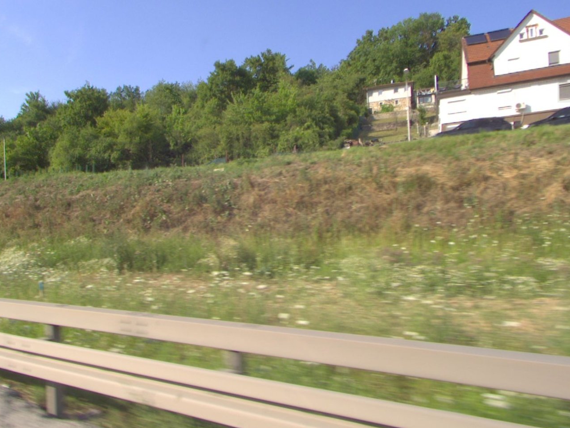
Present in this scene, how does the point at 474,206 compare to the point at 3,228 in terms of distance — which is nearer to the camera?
the point at 474,206

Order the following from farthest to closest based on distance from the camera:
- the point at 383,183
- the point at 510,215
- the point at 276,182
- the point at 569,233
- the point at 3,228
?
the point at 3,228 > the point at 276,182 > the point at 383,183 > the point at 510,215 > the point at 569,233

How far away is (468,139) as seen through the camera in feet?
80.7

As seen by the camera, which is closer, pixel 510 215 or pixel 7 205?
pixel 510 215

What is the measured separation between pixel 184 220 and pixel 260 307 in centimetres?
1458

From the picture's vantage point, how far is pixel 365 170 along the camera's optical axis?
2042cm

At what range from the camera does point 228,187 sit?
22482 millimetres

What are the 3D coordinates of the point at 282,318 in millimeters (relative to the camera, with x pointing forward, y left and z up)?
(8020, 44, -1852)

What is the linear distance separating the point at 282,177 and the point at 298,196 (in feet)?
9.11

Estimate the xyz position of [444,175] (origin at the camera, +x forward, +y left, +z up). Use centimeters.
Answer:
(1979, -684, 157)

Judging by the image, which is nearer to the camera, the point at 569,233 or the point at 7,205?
the point at 569,233

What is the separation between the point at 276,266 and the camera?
15.1 metres

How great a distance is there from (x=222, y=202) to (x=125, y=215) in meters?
4.97

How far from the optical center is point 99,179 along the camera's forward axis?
2816 cm

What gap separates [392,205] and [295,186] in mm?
4602

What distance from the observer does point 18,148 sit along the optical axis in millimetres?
50352

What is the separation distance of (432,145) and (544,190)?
7.67m

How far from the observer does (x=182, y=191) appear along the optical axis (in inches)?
887

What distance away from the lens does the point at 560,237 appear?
15038 mm

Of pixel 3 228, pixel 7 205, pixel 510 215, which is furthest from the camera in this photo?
pixel 7 205

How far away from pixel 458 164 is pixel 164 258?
13580mm

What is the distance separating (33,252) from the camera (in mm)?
16457

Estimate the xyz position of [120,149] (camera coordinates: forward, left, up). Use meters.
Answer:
(45.96, 17.65, 6.70)
